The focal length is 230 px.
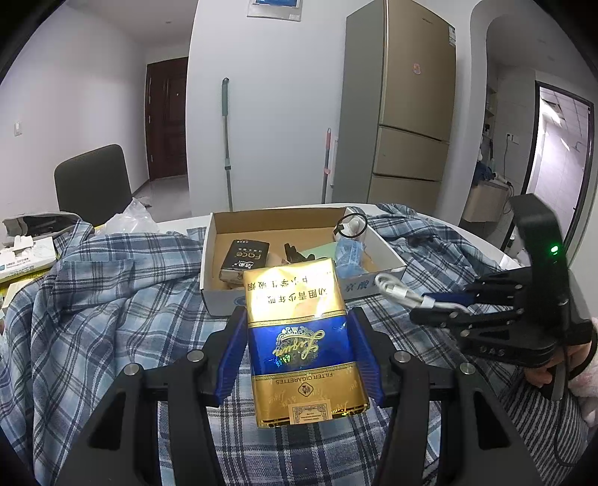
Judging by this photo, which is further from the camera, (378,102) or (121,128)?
(121,128)

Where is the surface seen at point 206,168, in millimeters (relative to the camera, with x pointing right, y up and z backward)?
(-552, 506, -1241)

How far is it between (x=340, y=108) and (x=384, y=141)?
51.4 centimetres

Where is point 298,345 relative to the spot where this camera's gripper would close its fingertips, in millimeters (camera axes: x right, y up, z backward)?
(0, -11, 24)

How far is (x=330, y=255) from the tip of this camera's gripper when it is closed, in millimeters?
207

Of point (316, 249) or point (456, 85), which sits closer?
point (316, 249)

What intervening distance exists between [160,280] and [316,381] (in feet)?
0.766

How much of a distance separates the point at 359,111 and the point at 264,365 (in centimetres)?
129.8

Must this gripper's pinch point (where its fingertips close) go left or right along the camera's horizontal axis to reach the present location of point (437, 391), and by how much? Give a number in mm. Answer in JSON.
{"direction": "right", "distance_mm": 50}

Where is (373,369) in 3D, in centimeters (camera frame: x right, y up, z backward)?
(2.7, -4.3, -7.3)

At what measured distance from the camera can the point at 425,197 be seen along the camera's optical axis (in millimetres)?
1187

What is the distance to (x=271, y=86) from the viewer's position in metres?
1.078

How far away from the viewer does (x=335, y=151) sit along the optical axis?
4.648ft

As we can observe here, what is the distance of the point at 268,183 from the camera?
1405 mm

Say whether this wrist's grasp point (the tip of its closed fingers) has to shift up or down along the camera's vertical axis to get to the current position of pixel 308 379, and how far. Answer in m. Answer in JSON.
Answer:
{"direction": "down", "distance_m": 0.027}

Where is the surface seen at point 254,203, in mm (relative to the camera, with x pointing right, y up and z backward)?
(-286, 318, -1446)

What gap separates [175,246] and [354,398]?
294mm

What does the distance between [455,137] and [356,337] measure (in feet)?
5.608

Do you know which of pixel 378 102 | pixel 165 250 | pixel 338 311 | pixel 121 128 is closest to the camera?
pixel 338 311

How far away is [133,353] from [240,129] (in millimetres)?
1319

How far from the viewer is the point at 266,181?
1393 mm

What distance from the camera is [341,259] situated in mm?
286

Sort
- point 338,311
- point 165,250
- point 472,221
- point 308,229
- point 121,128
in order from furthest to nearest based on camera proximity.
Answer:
point 121,128
point 472,221
point 308,229
point 165,250
point 338,311

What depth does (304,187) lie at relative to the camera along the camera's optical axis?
1489 millimetres

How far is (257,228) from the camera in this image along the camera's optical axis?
0.382 m

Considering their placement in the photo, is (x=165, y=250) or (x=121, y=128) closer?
(x=165, y=250)

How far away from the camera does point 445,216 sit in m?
1.440
